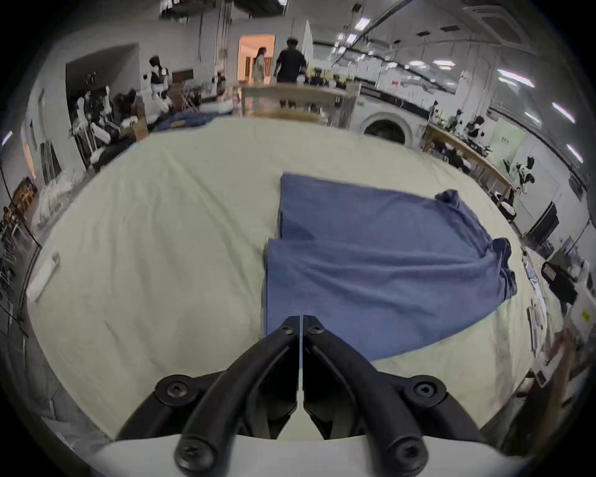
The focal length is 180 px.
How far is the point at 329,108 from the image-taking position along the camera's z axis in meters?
1.199

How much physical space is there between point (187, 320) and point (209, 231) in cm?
13.0

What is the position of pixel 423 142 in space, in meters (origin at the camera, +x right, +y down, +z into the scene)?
(1.000, -0.776, 1.042)

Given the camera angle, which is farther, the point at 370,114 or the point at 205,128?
the point at 370,114

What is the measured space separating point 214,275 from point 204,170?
0.266 m

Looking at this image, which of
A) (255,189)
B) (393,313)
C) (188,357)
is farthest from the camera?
(255,189)

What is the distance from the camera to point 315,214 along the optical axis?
0.284 meters

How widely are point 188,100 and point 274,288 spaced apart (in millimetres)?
4473

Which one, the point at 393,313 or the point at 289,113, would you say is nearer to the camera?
the point at 393,313

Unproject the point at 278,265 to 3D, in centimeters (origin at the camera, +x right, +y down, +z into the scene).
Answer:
(-2.5, 3.3, 21.8)

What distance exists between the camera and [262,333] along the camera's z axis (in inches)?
6.58

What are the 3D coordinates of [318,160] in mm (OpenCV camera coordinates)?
(54, -205, 431)

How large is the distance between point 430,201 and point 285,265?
397mm

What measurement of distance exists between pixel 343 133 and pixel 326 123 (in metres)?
0.804

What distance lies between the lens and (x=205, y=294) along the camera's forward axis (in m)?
0.182

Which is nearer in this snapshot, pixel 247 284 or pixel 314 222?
pixel 247 284

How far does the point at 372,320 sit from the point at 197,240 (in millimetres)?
254

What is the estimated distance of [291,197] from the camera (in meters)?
0.303

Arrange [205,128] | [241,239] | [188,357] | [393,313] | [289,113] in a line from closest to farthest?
[188,357] → [393,313] → [241,239] → [205,128] → [289,113]

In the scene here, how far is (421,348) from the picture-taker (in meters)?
0.164

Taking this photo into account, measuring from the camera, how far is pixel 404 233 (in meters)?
0.285

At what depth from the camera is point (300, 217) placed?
0.897 ft

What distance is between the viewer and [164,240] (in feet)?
0.711
